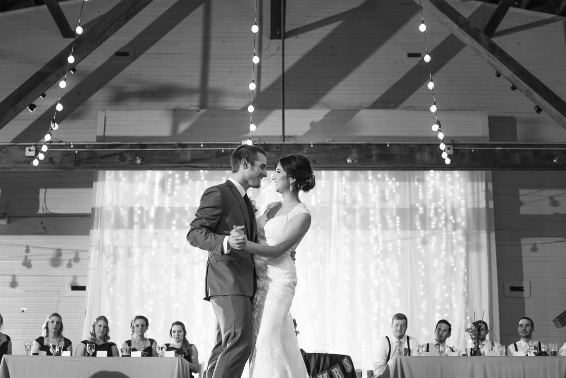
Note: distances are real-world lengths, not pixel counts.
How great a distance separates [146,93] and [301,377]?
767 cm

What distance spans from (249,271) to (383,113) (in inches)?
285

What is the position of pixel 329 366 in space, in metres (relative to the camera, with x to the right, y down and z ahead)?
(0.38, 1.48, 6.52)

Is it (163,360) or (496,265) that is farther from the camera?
(496,265)

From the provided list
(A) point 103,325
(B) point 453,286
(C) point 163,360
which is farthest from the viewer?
(B) point 453,286

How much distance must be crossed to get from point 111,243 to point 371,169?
11.0ft

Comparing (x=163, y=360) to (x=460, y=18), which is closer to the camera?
(x=163, y=360)

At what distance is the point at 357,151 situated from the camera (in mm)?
8592

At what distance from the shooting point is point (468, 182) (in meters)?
9.96

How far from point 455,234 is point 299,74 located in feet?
9.83

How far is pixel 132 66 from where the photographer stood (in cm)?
1070

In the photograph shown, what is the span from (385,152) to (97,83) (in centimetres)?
427

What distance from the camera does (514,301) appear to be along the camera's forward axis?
9926 millimetres

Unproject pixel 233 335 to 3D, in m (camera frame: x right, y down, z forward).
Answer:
(-0.21, 0.61, 3.27)

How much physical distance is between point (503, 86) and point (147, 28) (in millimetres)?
4905

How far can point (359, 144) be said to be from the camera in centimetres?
853

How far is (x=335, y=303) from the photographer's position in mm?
9514

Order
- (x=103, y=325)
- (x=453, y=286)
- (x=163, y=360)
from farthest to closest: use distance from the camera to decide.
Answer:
1. (x=453, y=286)
2. (x=103, y=325)
3. (x=163, y=360)

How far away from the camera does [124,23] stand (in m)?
9.15

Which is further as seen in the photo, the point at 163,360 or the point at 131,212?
the point at 131,212

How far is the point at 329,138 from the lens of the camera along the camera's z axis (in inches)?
403

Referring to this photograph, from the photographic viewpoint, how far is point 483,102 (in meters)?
10.6

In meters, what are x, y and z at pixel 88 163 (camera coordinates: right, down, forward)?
(-2.14, -0.27, 8.68)
